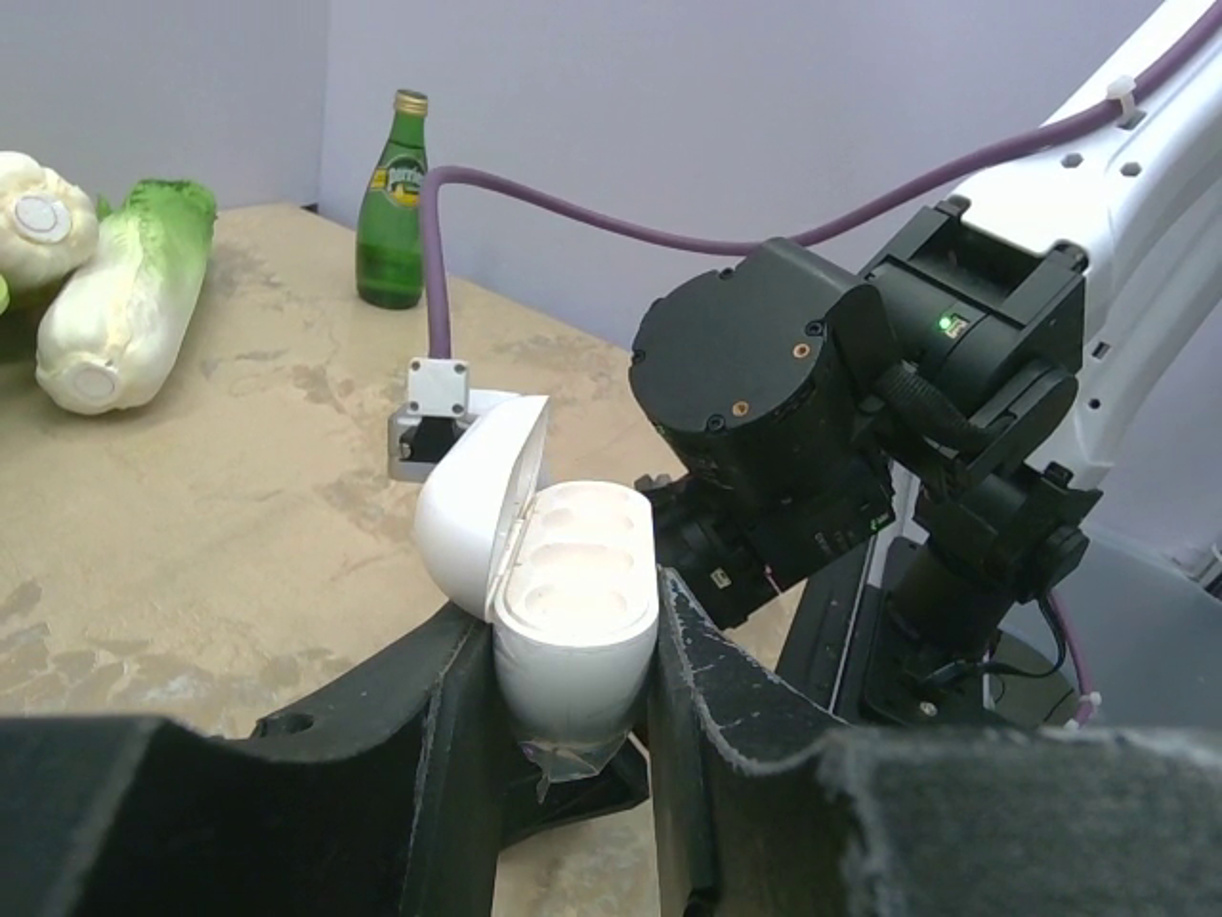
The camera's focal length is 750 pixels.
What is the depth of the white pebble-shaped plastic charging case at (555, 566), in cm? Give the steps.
Real size: about 4.9 cm
Edges: (473, 426), (634, 701)
Apparent size = sqrt((634 - 473)^2 + (701 - 426)^2) = 319 px
Distance = focal length * real size / apparent size = 750 * 4.9 / 319 = 11.5 cm
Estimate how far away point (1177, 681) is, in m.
0.524
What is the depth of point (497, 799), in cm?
10.5
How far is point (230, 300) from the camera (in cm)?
63.0
